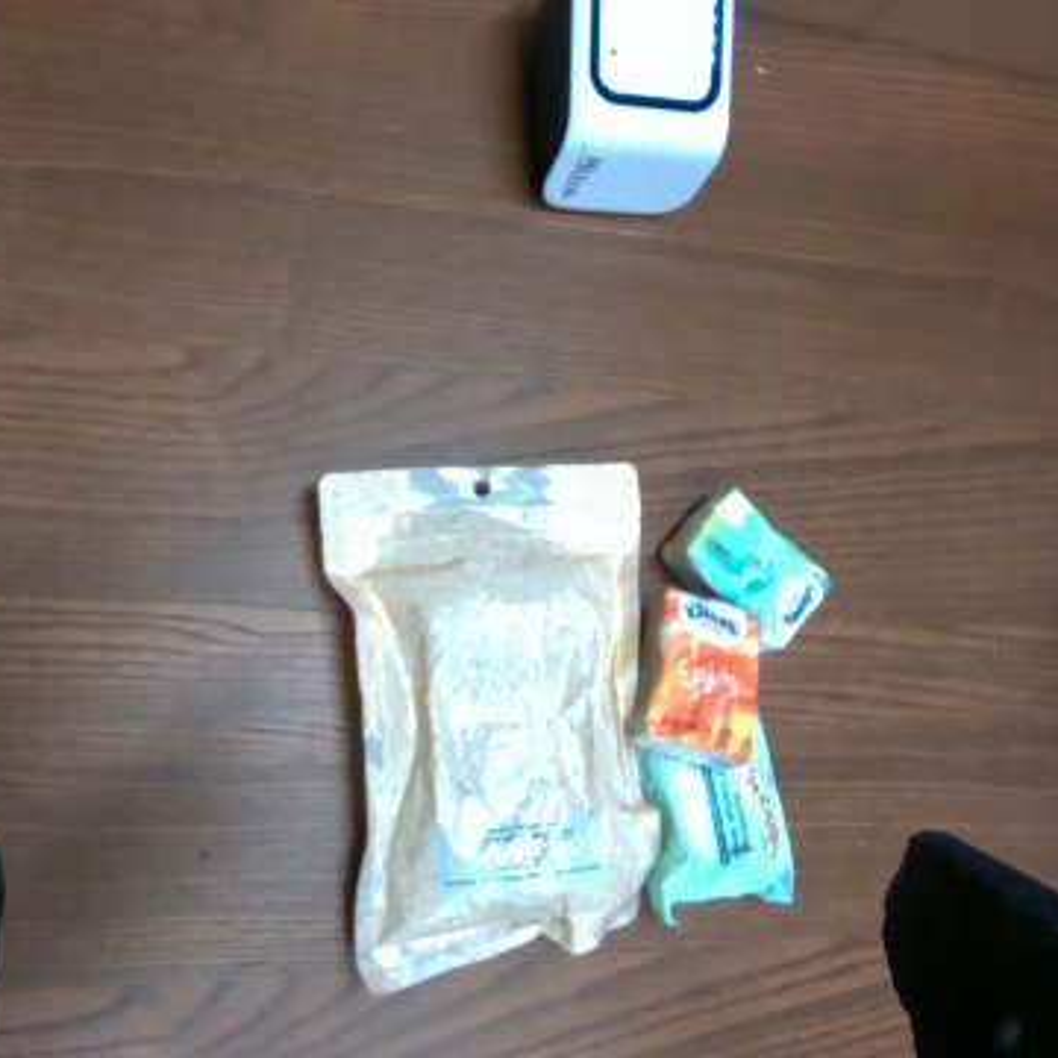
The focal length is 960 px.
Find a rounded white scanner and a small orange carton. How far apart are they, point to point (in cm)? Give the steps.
Rounded white scanner: at (627, 54), depth ≈ 46.6 cm
Small orange carton: at (706, 662), depth ≈ 44.5 cm
Offset in the image plane ≈ 29.7 cm
Depth offset = 46.6 - 44.5 = 2.1 cm
Distance = √(offset in the image plane² + depth offset²) = √(29.7² + 2.1²) = 29.8 cm
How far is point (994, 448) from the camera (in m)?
0.57
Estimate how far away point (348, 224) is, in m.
0.49
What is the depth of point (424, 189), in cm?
50.3
